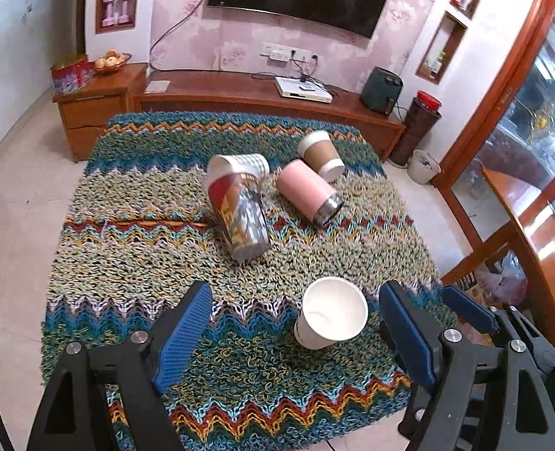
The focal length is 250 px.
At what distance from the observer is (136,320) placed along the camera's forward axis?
279mm

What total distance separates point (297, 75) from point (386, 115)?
0.695 meters

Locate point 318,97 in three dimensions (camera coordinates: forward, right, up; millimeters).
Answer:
(1391, 239, 770)

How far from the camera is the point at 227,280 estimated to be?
345 millimetres

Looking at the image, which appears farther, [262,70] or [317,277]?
[262,70]

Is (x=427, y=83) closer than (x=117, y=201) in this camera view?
No

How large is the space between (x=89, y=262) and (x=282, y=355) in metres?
0.306

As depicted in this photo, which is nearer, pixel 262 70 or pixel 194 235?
pixel 194 235

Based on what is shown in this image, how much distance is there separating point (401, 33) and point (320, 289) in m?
1.955

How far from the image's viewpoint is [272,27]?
1.241 m

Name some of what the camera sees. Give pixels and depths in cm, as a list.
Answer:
- checked cup [247, 164]: 37.6 cm
- knitted zigzag cloth [135, 255]: 33.0 cm
- pink flask [309, 193]: 40.3 cm
- printed metal tumbler [241, 213]: 33.3 cm
- white paper cup [332, 313]: 27.5 cm
- brown paper cup [321, 156]: 47.3 cm

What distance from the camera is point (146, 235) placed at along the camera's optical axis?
353 mm

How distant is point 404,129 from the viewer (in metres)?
1.648

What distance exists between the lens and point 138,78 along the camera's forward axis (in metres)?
1.056

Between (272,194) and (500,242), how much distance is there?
2.886ft

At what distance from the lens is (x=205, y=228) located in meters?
0.386

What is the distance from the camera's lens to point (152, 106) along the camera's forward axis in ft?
3.855

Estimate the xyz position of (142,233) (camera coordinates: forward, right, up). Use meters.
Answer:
(0.354, -0.207, -0.013)
